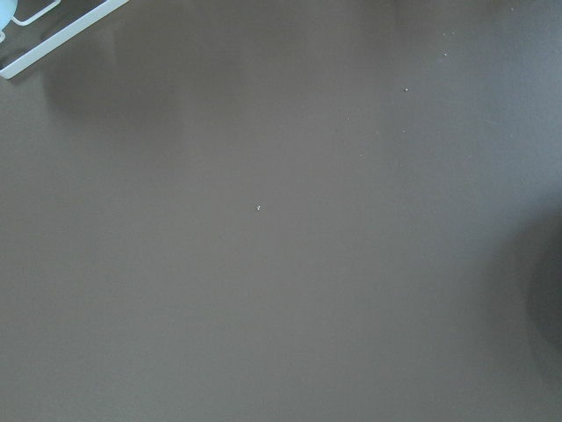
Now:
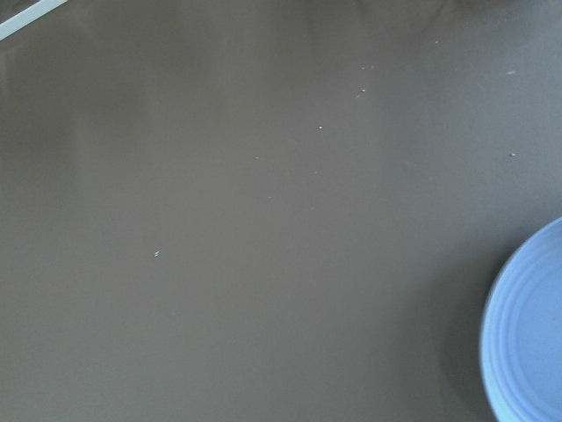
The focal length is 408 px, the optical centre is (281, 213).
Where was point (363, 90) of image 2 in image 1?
[445, 55]
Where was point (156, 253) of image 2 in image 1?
[258, 207]
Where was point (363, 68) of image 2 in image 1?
[444, 34]
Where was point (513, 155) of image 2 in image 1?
out of view
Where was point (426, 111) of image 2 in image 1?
[504, 73]
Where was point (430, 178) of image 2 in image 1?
[509, 136]
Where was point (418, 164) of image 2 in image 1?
[497, 123]
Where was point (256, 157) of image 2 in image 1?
[347, 118]
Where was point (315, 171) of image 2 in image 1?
[402, 130]
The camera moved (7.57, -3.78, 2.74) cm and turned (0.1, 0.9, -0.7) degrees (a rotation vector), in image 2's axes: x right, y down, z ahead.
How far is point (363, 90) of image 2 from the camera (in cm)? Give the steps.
Match in image 1: (445, 55)
Lens distortion: small
With the camera's turn undone = (445, 55) rotated by (-0.1, -0.9, 0.7) degrees = (439, 59)
Parallax in x = 439 - 363 = 76 px
Pixels from centre = 439 - 281 = 158 px
Depth = (focal length * move right - pixels from centre * move ahead) / parallax = (408 * 7.57 - 158 * 2.74) / 76 = (3088.56 - 432.92) / 76 = 2655.64 / 76 = 34.9 cm
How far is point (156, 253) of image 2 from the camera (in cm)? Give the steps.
Match in image 1: (258, 207)
Lens distortion: small
With the camera's turn undone = (258, 207) rotated by (-0.1, -0.9, 0.7) degrees = (252, 207)
Parallax in x = 252 - 156 = 96 px
Pixels from centre = 252 - 281 = -29 px
Depth = (focal length * move right - pixels from centre * move ahead) / parallax = (408 * 7.57 - (-29) * 2.74) / 96 = (3088.56 - (-79.46)) / 96 = 3168.02 / 96 = 33.0 cm
